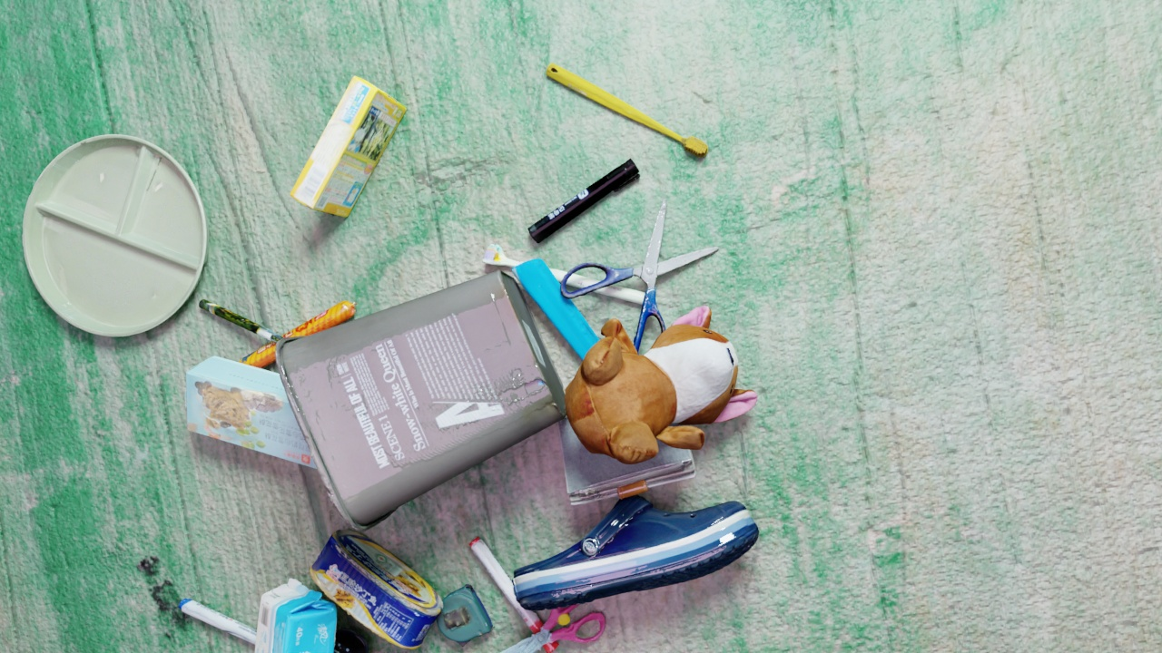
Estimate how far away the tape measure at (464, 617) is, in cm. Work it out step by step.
Edge pixels: (448, 593), (472, 639)
Physical size across the line of sight ≈ 5.6 cm
Size in the image = √((472 − 448)² + (639 − 593)²) = 52 px
Focal length ≈ 830 px
Depth = focal length × physical size / size in the image = 830 × 5.6 / 52 = 89.4 cm
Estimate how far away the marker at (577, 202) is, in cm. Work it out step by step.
Edge pixels: (530, 236), (637, 166)
Physical size across the line of sight ≈ 13.3 cm
Size in the image = √((637 − 530)² + (236 − 166)²) = 128 px
Depth = focal length × physical size / size in the image = 830 × 13.3 / 128 = 86.2 cm
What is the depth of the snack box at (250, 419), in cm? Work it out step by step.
Edge pixels: (187, 373), (315, 467)
Physical size across the line of sight ≈ 17.4 cm
Size in the image = √((315 − 187)² + (467 − 373)²) = 159 px
Depth = focal length × physical size / size in the image = 830 × 17.4 / 159 = 90.8 cm
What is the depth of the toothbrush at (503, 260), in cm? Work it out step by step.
Edge pixels: (484, 253), (644, 295)
Physical size across the line of sight ≈ 17.4 cm
Size in the image = √((644 − 484)² + (295 − 253)²) = 165 px
Depth = focal length × physical size / size in the image = 830 × 17.4 / 165 = 87.5 cm
